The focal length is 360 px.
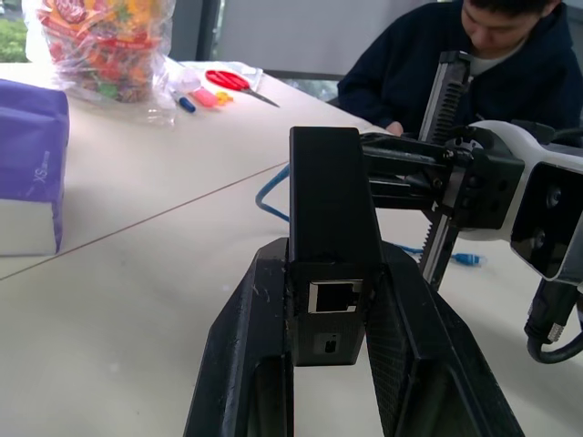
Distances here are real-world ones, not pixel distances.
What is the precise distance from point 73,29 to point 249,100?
0.307 m

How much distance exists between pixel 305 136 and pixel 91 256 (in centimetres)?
20.5

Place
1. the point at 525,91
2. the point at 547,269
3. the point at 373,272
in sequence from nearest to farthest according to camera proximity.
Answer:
the point at 373,272 < the point at 547,269 < the point at 525,91

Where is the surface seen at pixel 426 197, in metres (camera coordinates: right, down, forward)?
(0.062, -0.011, 0.165)

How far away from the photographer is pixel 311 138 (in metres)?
0.102

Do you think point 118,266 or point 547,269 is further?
point 118,266

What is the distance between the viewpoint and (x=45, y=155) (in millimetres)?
215

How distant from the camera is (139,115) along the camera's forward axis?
1.377 feet

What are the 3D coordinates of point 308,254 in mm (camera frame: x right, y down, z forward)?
(3, 7, 75)

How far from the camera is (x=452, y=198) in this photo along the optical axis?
0.519 ft

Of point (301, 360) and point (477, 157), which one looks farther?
point (477, 157)

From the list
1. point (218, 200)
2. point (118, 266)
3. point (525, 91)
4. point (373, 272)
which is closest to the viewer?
point (373, 272)

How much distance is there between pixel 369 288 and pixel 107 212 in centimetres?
26.4

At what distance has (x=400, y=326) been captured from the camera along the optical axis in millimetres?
63

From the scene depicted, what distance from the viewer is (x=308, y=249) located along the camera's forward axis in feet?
0.247

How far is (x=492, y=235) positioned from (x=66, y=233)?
0.267 meters

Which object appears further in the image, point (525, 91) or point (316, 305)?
point (525, 91)

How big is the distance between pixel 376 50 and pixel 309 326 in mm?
978

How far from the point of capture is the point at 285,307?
0.221 feet

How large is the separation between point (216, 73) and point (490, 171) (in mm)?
611

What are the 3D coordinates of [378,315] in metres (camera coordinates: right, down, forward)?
(0.018, 0.020, 0.074)

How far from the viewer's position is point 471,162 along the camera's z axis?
0.149 m

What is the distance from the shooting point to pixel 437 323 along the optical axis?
2.51 inches
